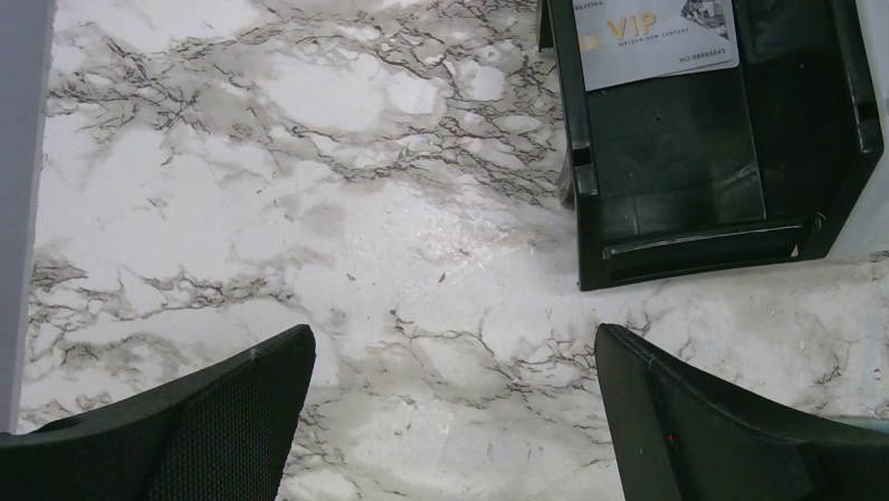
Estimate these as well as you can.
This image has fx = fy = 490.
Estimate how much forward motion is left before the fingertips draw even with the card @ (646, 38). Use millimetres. 192 millimetres
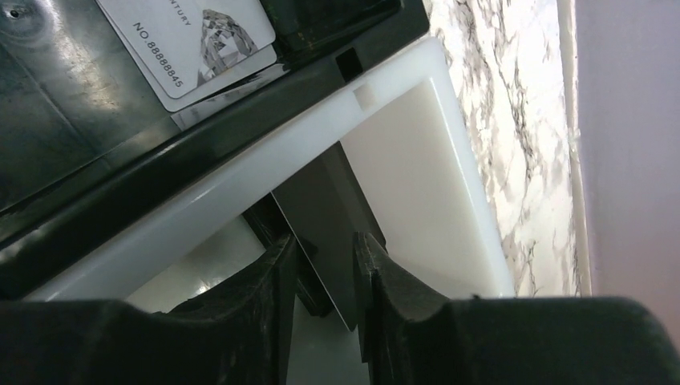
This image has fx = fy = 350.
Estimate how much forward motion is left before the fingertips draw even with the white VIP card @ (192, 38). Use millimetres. 52 millimetres
